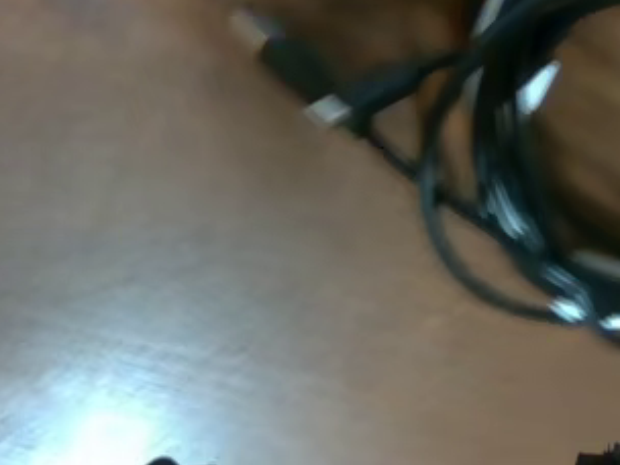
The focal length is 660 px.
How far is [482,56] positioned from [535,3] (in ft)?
0.060

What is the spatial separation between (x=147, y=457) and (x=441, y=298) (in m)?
0.100

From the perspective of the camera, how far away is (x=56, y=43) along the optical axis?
0.179m

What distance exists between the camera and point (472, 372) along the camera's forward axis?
8.27 inches

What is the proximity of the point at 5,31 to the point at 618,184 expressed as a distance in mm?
182

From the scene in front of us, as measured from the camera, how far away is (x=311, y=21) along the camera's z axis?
185 millimetres

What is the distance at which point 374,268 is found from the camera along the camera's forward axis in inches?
7.86

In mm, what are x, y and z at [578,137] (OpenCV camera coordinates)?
(85, -30, 201)

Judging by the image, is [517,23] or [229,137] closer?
[517,23]

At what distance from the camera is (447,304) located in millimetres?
205

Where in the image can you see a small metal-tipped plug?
(286,54)

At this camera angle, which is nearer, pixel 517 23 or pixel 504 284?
pixel 517 23

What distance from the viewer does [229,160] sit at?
0.189 m

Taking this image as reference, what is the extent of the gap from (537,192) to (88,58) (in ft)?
0.406

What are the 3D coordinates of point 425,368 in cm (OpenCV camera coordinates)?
(3.7, 4.3, 20.8)

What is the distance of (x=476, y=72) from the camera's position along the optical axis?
17.3cm

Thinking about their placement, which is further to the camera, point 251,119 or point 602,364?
point 602,364

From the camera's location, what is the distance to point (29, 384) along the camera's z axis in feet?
0.633
